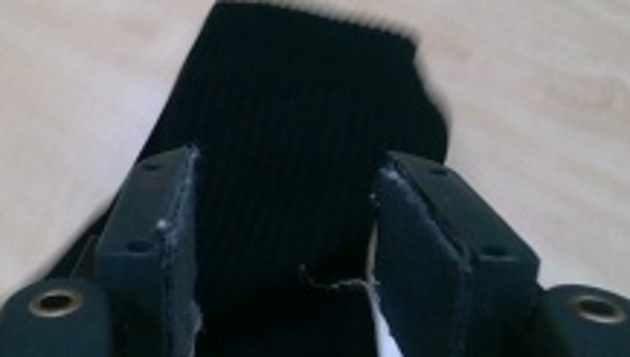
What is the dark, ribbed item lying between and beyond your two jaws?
It looks like a black knitted sock.
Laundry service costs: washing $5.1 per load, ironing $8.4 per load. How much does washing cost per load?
Washing costs $5.1 per load.
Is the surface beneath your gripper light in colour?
Yes, it's pale.
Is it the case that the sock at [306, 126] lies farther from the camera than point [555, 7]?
no
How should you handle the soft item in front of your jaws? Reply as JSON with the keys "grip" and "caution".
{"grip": "pinch a fold of the material gently between both jaws", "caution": "avoid snagging or stretching it"}
